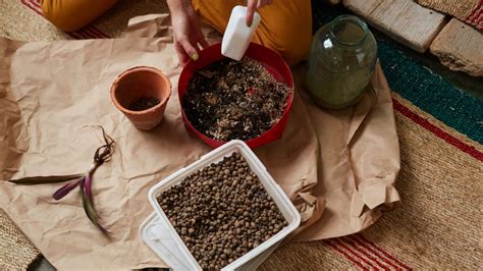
As the crow flies, the green glass jar at pixel <340, 62> to the white plastic scoop at pixel <238, 34> is 0.9 feet.
The terracotta clay pot at pixel <142, 89> lies at roughly 6.3 feet from the camera.
The terracotta clay pot at pixel <142, 89> measures 0.5 feet across.
The width across the white plastic scoop at pixel <238, 34> works out to 0.2 feet.
